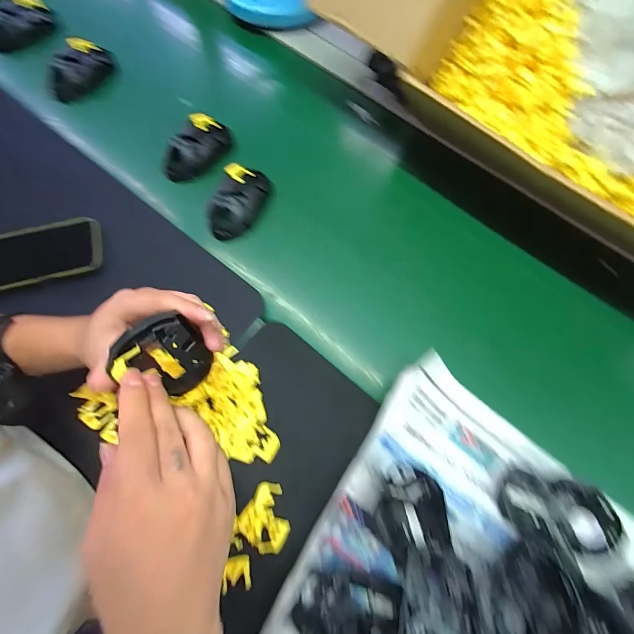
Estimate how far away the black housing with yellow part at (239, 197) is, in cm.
47.4
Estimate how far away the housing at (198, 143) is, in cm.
50.2
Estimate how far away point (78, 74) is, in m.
0.522
